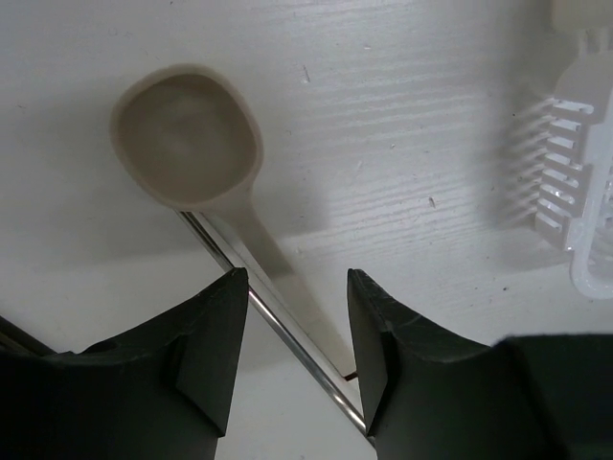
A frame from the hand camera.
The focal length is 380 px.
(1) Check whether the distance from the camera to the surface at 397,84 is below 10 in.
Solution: yes
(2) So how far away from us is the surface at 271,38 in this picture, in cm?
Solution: 13.7 cm
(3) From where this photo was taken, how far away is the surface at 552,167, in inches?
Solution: 6.6 in
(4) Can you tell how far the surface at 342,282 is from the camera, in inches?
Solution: 7.4 in
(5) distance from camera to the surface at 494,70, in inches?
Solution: 6.0 in
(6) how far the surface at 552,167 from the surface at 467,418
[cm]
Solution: 16.0 cm
